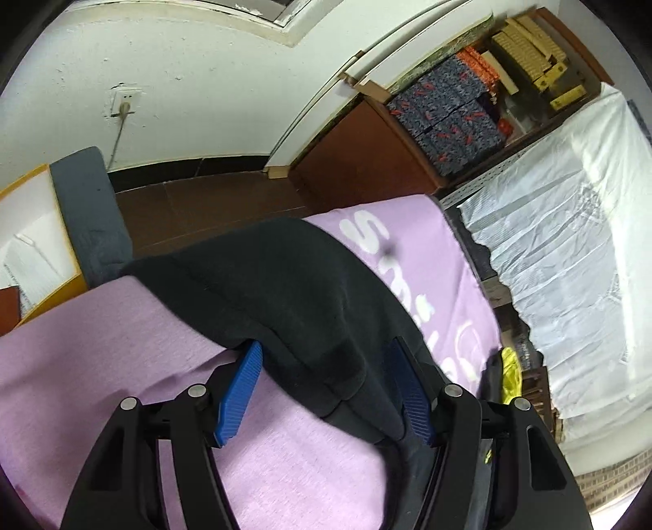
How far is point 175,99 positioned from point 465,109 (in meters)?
1.207

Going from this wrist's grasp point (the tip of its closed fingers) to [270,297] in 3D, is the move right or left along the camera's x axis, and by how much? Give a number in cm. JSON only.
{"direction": "left", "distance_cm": 2.8}

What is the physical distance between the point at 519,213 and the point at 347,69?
2.994ft

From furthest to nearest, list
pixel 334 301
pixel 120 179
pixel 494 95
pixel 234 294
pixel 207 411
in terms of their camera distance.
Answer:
pixel 494 95 → pixel 120 179 → pixel 334 301 → pixel 234 294 → pixel 207 411

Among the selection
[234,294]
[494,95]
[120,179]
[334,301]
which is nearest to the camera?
[234,294]

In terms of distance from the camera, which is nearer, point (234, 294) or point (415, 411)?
point (415, 411)

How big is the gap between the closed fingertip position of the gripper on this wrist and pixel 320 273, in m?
0.042

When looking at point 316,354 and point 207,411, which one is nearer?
point 207,411

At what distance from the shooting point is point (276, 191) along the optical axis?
128.5cm

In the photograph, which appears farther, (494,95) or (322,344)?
(494,95)

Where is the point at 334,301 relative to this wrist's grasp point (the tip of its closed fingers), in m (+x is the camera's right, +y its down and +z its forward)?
(0.004, -0.021, 0.011)

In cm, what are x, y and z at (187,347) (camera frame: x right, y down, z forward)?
(-6.4, 3.2, 10.0)

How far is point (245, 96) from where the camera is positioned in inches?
28.31

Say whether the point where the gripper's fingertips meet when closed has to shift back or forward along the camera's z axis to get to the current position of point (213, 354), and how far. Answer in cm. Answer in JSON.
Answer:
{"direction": "back", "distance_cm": 2.3}

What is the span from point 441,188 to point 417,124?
35.9 centimetres

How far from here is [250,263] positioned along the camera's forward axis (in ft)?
0.426

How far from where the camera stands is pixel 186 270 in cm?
11.1

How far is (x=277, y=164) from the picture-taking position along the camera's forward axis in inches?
51.25

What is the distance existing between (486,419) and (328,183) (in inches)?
52.56

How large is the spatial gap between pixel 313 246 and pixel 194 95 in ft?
2.736

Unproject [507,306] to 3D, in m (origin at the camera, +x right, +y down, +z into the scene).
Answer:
(0.896, 0.144, 1.007)

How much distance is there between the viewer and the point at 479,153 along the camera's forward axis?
2.988 feet

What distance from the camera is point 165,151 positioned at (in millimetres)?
724

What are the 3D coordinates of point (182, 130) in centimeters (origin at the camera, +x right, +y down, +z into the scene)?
(-53.2, -53.9, 69.3)

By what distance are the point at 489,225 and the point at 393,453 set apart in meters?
1.007

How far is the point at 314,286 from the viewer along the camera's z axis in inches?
5.58

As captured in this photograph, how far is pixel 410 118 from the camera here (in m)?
1.026
